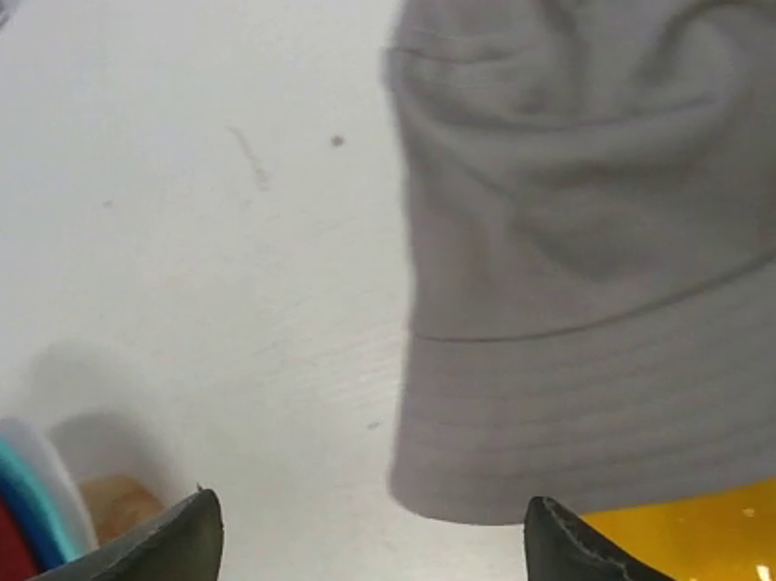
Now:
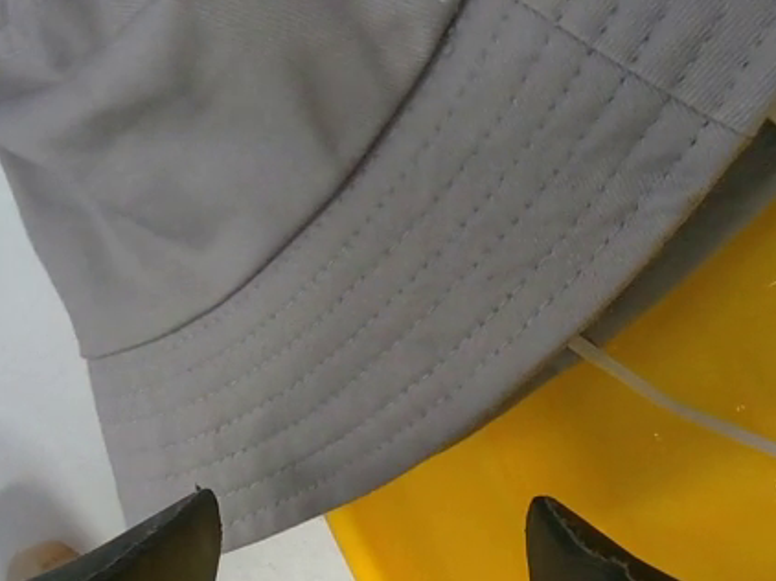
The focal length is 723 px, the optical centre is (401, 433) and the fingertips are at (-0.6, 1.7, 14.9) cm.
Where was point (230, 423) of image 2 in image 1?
[564, 421]
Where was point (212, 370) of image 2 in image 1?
[564, 375]
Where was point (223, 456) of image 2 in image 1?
[545, 445]
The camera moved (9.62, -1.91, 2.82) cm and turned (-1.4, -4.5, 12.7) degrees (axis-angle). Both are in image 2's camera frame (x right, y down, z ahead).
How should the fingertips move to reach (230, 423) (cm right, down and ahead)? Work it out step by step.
In image 1: (564, 421)
Lens distortion: small
With the camera's turn undone = (564, 421) rotated by (1.4, 4.5, -12.7) degrees = (616, 360)
Parallax in x = 616 - 230 = 386 px
Pixels from centre = 616 - 401 = 215 px
Depth = (focal length * move right - pixels from centre * move ahead) / parallax = (723 * 9.62 - 215 * 2.82) / 386 = (6955.26 - 606.3) / 386 = 6348.96 / 386 = 16.4 cm
Right of the camera = (x - centre x) * depth / focal length = (230 - 401) * 16.4 / 723 = -3.9 cm
Down from the camera = (y - centre y) * depth / focal length = (423 - 433) * 16.4 / 723 = -0.2 cm
From the fingertips = (right, down, depth) - fingertips = (-3.9, -0.2, 16.4) - (-0.6, 1.7, 14.9) = (-3.3, -1.9, 1.5) cm
Between the fingers? no
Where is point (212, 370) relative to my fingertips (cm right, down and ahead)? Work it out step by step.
In image 1: (564, 375)
Lens distortion: small
With the camera's turn undone = (564, 375) rotated by (1.4, 4.5, -12.7) degrees = (606, 314)
Parallax in x = 606 - 212 = 394 px
Pixels from centre = 606 - 401 = 205 px
Depth = (focal length * move right - pixels from centre * move ahead) / parallax = (723 * 9.62 - 205 * 2.82) / 394 = (6955.26 - 578.1) / 394 = 6377.16 / 394 = 16.2 cm
Right of the camera = (x - centre x) * depth / focal length = (212 - 401) * 16.2 / 723 = -4.2 cm
Down from the camera = (y - centre y) * depth / focal length = (370 - 433) * 16.2 / 723 = -1.4 cm
From the fingertips = (right, down, depth) - fingertips = (-4.2, -1.4, 16.2) - (-0.6, 1.7, 14.9) = (-3.6, -3.1, 1.3) cm
Between the fingers? no
